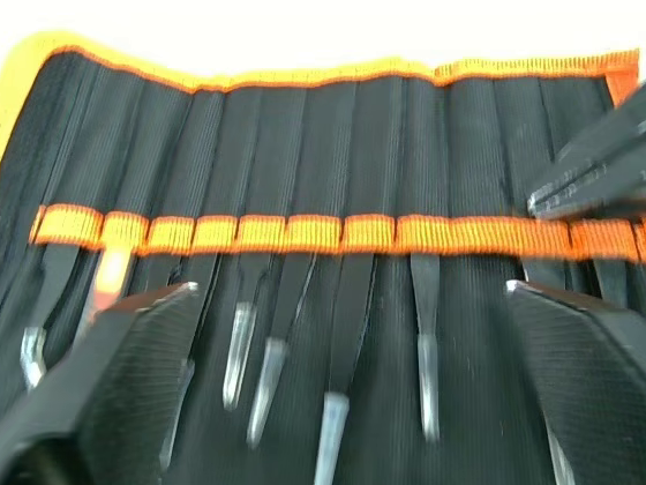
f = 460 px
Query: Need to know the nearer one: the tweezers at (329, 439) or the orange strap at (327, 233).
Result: tweezers
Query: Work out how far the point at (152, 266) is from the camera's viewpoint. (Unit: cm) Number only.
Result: 13.2
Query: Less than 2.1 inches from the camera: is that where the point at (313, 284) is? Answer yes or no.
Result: No
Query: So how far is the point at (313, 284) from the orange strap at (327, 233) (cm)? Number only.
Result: 1.6
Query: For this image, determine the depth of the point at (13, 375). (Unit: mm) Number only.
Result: 120
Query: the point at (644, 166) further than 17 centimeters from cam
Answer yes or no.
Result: No
